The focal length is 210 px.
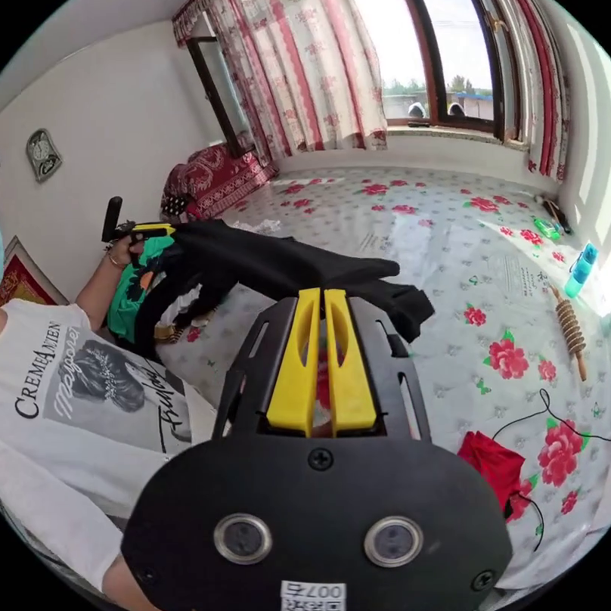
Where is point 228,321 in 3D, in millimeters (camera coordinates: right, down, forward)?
(-357, 76, 956)

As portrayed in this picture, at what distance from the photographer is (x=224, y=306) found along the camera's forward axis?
3.385ft

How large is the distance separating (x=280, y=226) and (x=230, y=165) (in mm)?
1305

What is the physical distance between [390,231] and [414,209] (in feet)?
1.036

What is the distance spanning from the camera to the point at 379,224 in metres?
1.134

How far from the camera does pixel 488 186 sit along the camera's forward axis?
113.1 centimetres

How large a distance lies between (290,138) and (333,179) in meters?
0.663

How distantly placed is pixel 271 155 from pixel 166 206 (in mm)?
1341

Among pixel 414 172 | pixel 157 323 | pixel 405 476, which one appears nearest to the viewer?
pixel 405 476

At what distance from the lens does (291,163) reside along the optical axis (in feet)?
7.076

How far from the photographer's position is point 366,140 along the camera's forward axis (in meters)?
1.459

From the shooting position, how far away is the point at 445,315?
672 millimetres

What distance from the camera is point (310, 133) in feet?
5.393

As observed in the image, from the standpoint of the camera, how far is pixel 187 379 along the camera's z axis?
799 millimetres

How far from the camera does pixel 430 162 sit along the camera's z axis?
1.363 m

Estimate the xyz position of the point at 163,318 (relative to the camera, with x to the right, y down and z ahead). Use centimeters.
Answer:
(-75.5, 7.4, 99.5)

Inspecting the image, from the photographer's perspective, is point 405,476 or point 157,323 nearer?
point 405,476

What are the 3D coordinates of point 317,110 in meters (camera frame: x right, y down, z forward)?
(0.093, -1.727, 1.409)

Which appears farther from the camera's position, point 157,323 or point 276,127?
point 276,127

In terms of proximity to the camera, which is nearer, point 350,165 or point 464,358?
point 464,358

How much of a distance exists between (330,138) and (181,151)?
5.882ft

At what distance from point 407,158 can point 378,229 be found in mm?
1030

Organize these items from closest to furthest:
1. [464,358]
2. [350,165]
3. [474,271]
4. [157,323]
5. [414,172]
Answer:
[464,358] < [474,271] < [157,323] < [414,172] < [350,165]
